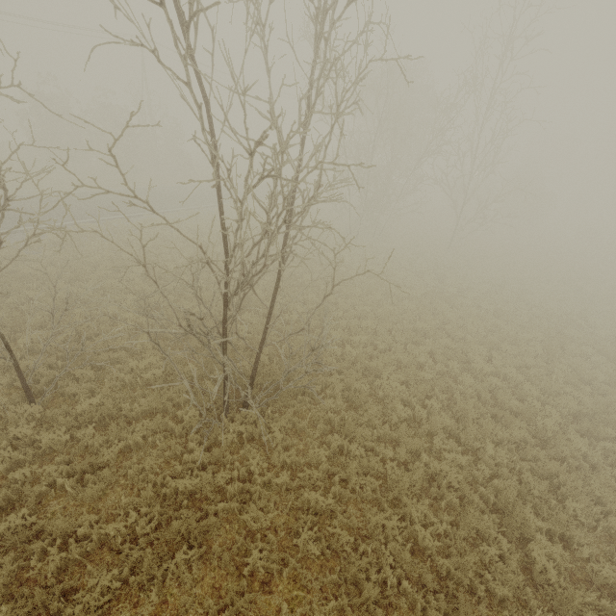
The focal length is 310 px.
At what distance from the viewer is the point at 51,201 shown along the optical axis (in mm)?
20953

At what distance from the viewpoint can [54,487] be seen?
21.3 ft

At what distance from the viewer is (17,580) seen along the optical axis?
521cm

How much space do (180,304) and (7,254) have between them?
8.77 metres

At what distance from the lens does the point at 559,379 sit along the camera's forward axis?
11.7 metres

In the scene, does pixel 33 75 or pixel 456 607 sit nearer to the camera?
pixel 456 607

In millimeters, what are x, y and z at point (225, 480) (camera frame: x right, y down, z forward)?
(-1855, 3894, 6941)

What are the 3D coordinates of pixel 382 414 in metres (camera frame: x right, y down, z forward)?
(2.29, 3.26, 9.45)

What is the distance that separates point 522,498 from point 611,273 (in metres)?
26.1

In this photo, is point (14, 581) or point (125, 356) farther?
point (125, 356)

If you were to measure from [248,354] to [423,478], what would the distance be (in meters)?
6.32

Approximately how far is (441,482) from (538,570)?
7.12 feet

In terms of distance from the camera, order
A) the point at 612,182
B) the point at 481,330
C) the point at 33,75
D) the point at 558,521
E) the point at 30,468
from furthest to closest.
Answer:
1. the point at 33,75
2. the point at 612,182
3. the point at 481,330
4. the point at 558,521
5. the point at 30,468

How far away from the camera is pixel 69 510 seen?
6180mm

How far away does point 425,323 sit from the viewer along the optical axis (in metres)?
13.2

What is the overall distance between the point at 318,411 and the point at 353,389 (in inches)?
61.1

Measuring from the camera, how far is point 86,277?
43.7ft

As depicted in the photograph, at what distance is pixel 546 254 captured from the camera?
27562 mm

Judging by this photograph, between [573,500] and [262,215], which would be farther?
[262,215]

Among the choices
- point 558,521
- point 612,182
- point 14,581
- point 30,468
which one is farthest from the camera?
point 612,182

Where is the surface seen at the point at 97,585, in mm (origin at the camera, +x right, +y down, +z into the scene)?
(-3307, 4367, 4844)

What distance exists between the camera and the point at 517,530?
6.86 metres
